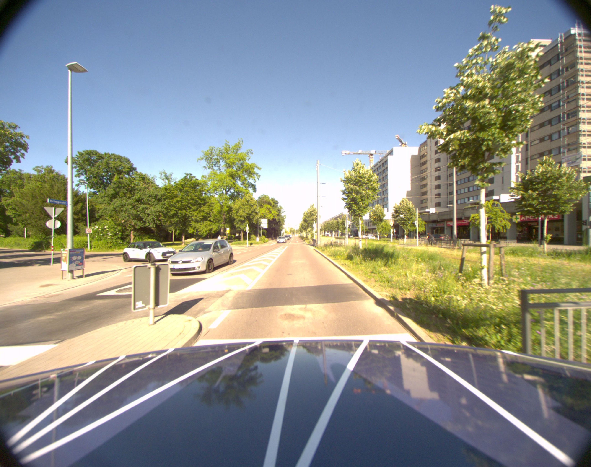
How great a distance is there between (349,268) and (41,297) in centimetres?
1061

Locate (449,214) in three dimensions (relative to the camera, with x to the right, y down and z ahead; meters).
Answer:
(33.78, -4.60, 45.74)

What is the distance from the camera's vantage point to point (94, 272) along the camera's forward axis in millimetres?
10717

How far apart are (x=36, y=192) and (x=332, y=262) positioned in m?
47.1

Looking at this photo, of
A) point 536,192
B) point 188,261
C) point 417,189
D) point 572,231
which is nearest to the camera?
point 188,261

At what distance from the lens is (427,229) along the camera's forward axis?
56.1 meters

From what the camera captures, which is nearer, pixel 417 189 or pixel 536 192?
pixel 536 192

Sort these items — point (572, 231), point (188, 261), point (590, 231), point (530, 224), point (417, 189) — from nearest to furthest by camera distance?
point (188, 261) < point (590, 231) < point (572, 231) < point (530, 224) < point (417, 189)

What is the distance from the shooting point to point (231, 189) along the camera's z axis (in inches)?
1830

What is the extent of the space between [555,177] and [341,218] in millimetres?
48568

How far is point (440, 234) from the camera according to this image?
59229 millimetres

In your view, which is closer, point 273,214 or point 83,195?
point 83,195

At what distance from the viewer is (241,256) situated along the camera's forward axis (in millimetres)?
16971

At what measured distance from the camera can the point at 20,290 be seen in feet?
23.8

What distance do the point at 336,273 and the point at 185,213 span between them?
29162 mm

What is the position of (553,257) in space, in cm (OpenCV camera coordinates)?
(1473, 126, 1193)

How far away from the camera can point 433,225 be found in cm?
5399

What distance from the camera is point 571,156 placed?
113 ft

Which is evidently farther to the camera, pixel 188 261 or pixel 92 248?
pixel 92 248

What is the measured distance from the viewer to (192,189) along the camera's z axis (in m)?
33.5

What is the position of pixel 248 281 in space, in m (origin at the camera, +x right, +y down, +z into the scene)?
(-1.79, 1.69, 7.80)

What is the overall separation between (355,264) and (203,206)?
31.5m

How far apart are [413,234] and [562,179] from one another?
180ft
